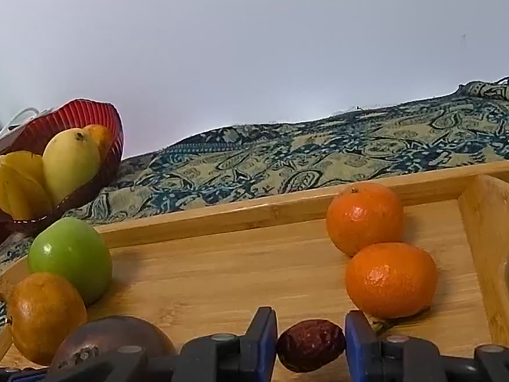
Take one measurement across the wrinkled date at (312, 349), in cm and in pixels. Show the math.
Actual size ≈ 1.5 cm
Endpoints: (299, 322), (321, 366)
Size in pixels = √((321 - 299)² + (366 - 322)²) = 49 px
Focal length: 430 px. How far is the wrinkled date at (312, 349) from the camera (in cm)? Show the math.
Distance = focal length · actual size / size in pixels = 430 · 1.5 / 49 = 13.2 cm
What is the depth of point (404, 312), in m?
0.176
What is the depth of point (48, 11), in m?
0.593
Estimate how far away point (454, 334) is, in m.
0.171
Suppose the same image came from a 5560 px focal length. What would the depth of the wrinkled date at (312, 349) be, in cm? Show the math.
Distance = focal length · actual size / size in pixels = 5560 · 1.5 / 49 = 170.2 cm
